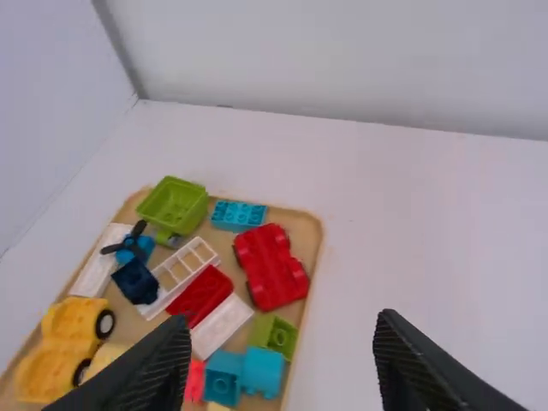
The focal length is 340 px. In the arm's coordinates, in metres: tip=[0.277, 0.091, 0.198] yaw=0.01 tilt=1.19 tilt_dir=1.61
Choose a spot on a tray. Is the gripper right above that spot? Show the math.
Tray: at (306, 227)
Where the gripper would land: below the image
Error right in the image ≈ 0.008 m
Error up in the image ≈ 0.214 m
Image right, in the arm's axes = (cos(yaw), sin(yaw)) = (cos(0.01), sin(0.01)) = (1.000, 0.010)
Image up, in the arm's axes = (-sin(yaw), cos(yaw)) = (-0.010, 1.000)
Move = error right × image right + error up × image up = 0.008 × (1.000, 0.010) + 0.214 × (-0.010, 1.000) = (0.006, 0.214) m
Goal = tip + move = (0.277, 0.091) + (0.006, 0.214) = (0.283, 0.305) m
Length of the move = √(0.006² + 0.214²) = 0.214 m
Lined up (within 0.02 m)? 0.214 ≥ 0.02, so no
